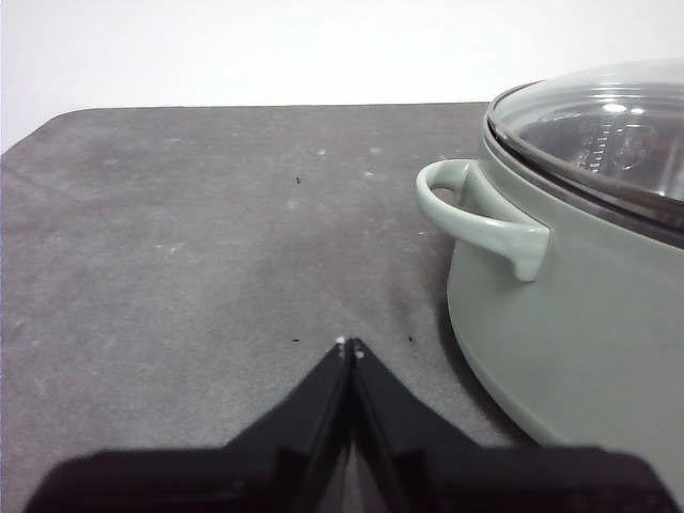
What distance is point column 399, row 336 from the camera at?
31 cm
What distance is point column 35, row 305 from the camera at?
32 cm
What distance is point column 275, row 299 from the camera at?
33 cm
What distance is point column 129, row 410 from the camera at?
25 cm
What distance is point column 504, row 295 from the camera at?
22 cm
